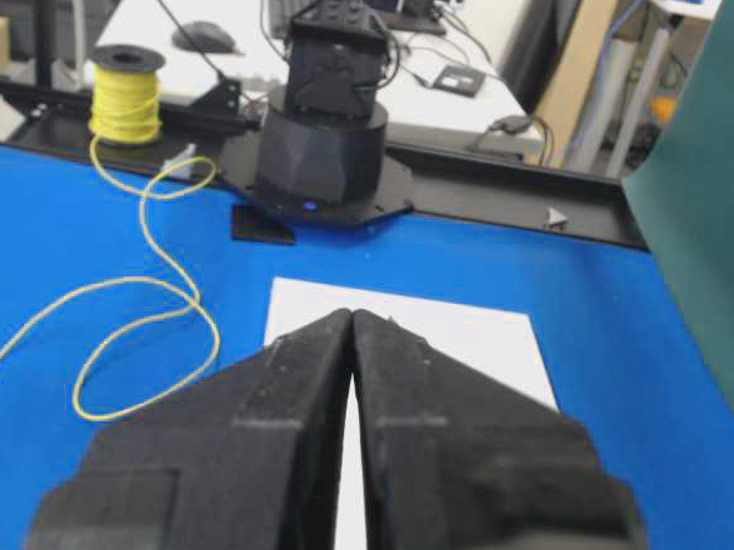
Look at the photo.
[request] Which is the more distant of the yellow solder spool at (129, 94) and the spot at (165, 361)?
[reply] yellow solder spool at (129, 94)
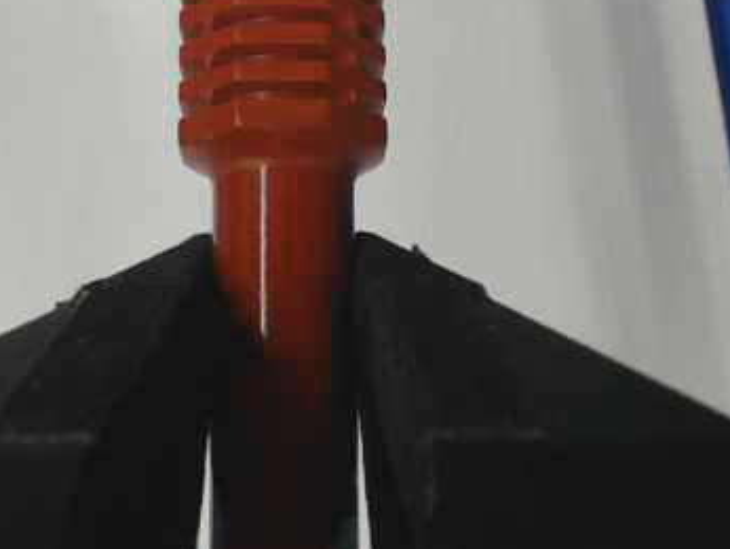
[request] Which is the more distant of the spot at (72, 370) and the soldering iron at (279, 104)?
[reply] soldering iron at (279, 104)
